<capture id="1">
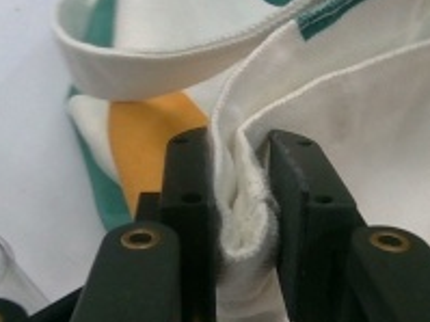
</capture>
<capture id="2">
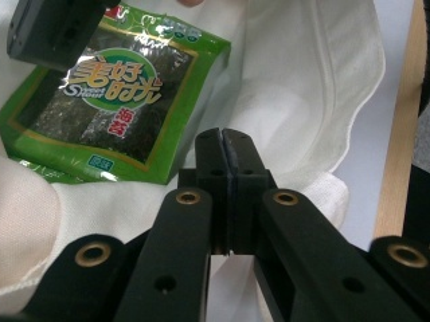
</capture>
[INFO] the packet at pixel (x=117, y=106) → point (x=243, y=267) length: 12.4 cm
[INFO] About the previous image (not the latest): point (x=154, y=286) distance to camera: 6.5 cm
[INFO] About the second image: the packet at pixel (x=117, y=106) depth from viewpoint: 17.6 cm
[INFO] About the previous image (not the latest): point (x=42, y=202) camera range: 23.0 cm
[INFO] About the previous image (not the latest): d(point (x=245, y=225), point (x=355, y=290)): 3.2 cm
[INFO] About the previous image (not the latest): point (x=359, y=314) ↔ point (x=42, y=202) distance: 19.0 cm
